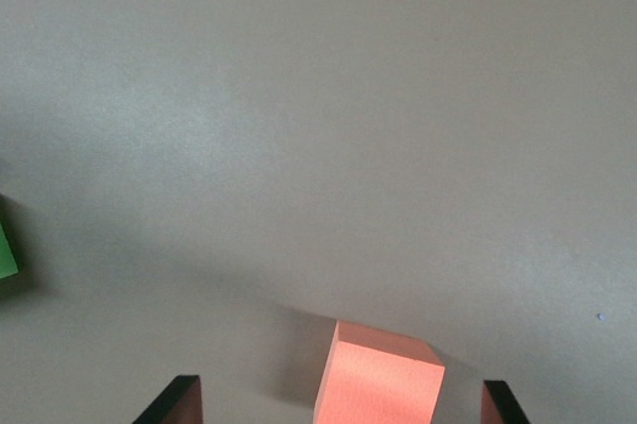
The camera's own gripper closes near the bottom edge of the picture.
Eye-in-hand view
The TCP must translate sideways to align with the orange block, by 1.3 cm right.
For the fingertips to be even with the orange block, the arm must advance 8.5 cm.
